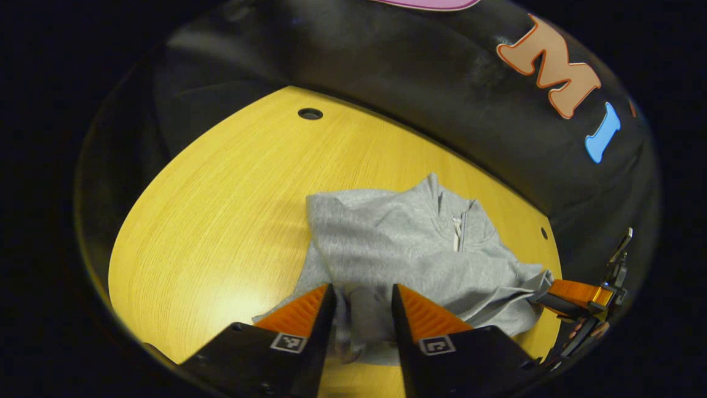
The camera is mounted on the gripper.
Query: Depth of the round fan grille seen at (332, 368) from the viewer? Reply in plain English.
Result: I can't see the round fan grille here.
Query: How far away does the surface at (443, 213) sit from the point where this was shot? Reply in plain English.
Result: It's about 277 mm away.
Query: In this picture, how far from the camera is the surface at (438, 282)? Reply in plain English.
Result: 200 mm from the camera.
